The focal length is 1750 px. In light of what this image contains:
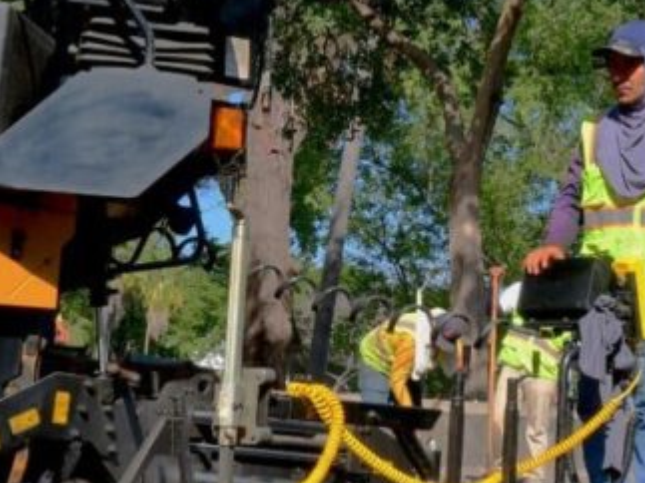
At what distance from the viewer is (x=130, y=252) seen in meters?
6.31

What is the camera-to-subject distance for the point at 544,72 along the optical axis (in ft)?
94.7

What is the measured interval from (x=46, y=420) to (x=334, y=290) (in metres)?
2.65

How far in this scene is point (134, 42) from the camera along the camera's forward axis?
544 cm

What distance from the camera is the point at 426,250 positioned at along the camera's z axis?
143ft

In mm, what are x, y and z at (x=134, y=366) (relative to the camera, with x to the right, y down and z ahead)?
(-616, 410, 5805)

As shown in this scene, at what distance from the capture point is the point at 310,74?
20027mm

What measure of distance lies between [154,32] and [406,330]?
8.31m

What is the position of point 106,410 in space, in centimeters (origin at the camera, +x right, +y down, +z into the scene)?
(-66, 52, 546)

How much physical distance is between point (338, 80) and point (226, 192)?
50.6ft

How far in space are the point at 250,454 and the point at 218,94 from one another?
141 centimetres

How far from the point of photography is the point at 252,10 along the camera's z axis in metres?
5.51

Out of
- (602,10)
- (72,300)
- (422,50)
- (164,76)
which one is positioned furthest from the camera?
(602,10)

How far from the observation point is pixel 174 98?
5.26m

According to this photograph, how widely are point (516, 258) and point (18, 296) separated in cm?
3671

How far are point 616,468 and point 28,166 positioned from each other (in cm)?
225

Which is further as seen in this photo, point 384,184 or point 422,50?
point 384,184

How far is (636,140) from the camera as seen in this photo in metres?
6.11

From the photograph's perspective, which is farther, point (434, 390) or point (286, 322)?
point (434, 390)

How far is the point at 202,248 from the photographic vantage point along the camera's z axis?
5.95m

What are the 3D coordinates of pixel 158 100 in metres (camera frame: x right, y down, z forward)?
(-0.49, -0.42, 5.25)

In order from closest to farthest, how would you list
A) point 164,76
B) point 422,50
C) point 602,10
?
point 164,76 → point 422,50 → point 602,10

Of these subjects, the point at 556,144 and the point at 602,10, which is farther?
the point at 556,144
